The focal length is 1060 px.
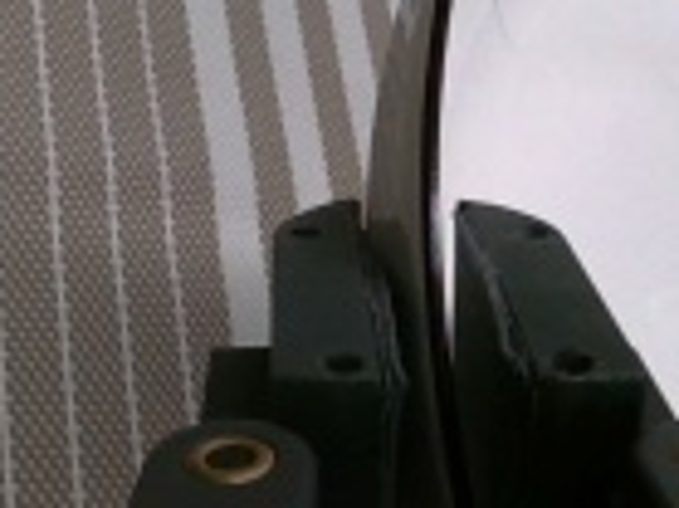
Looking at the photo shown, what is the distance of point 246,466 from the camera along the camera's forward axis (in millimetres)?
73

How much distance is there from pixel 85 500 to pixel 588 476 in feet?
0.432

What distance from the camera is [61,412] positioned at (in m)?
0.193

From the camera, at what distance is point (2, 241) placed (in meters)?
0.198

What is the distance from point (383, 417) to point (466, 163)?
0.243 feet

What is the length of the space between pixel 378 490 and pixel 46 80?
0.521ft

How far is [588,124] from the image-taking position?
171mm

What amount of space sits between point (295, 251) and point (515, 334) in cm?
2.3

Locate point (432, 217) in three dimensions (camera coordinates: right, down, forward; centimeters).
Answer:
(0.8, -0.3, 8.9)

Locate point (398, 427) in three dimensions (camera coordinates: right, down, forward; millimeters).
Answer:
(5, 14, 88)

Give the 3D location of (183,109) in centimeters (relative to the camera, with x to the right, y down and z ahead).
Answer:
(-3.5, -3.2, 23.5)

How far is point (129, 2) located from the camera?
9.34 inches

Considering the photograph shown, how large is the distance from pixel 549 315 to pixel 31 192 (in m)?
0.143

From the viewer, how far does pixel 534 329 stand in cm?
8.3

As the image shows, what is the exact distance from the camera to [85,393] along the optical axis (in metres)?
0.197

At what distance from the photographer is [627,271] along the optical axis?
0.168 m

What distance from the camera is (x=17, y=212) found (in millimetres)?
202
